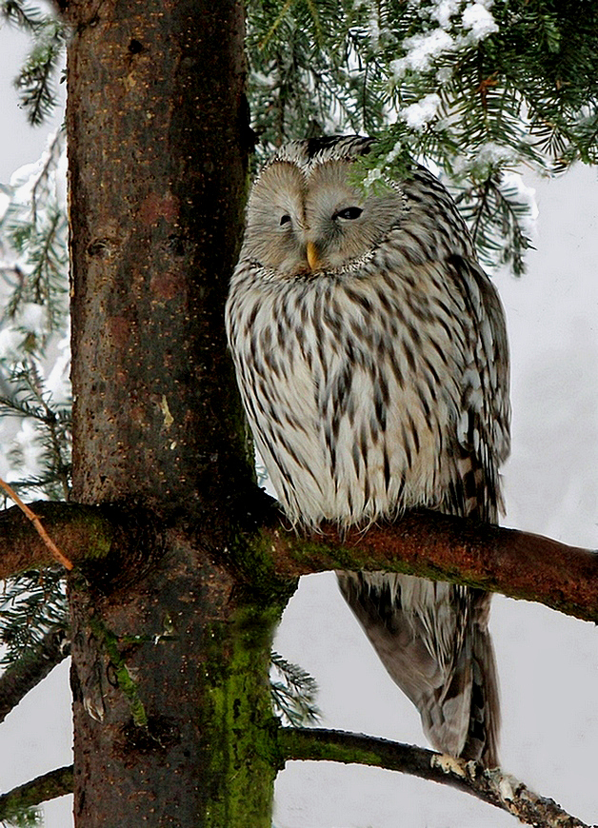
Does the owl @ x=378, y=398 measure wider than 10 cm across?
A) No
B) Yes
B
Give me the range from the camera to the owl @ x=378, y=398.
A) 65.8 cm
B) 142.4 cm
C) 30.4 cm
B
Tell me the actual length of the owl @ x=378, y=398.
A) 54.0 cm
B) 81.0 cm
A
